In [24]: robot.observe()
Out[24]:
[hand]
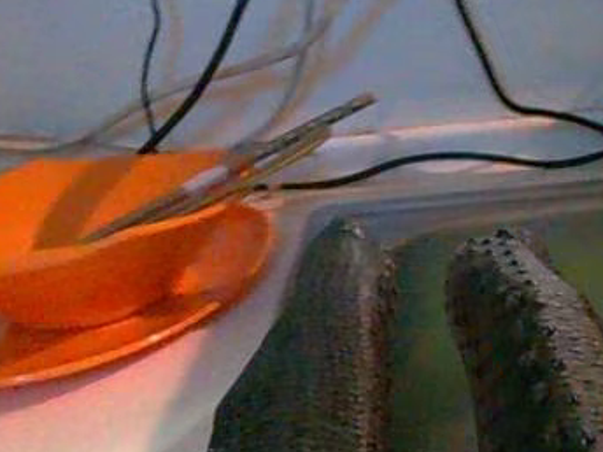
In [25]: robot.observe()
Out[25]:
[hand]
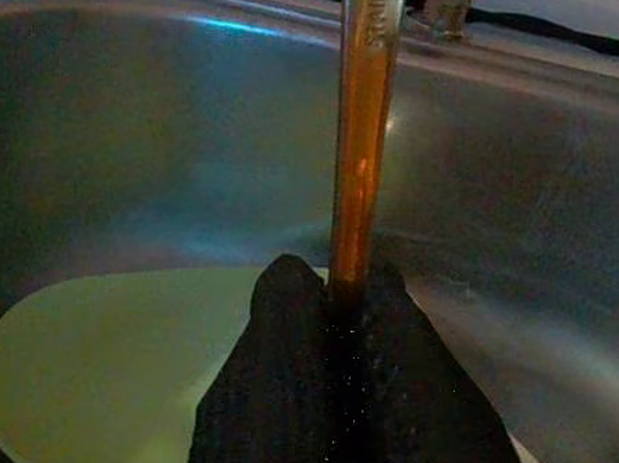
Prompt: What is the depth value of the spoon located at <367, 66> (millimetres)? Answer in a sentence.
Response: The camera sees the spoon located at <367, 66> at a depth of 76 mm.

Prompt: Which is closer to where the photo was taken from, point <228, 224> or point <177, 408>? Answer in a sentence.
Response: For point <228, 224> versus point <177, 408>, closer to the camera is point <177, 408>.

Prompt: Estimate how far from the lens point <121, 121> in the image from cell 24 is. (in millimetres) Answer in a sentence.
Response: The camera is separated from point <121, 121> in the image from cell 24 by 543 mm.

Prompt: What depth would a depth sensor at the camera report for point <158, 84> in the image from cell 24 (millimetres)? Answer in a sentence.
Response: The picture puts point <158, 84> in the image from cell 24 at a depth of 528 mm.

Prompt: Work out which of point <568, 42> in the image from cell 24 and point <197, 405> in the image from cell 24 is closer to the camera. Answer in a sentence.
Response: Of point <568, 42> in the image from cell 24 and point <197, 405> in the image from cell 24, the camera is closer to point <197, 405> in the image from cell 24.

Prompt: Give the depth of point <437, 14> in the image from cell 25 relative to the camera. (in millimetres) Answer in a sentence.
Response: Measured from the camera, point <437, 14> in the image from cell 25 is 327 mm away.

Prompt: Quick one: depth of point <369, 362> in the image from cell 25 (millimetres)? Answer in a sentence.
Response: Point <369, 362> in the image from cell 25 has a depth from the camera of 70 mm.

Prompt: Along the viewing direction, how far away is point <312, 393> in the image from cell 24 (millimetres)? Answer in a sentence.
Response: From the lens, point <312, 393> in the image from cell 24 is about 66 mm away.

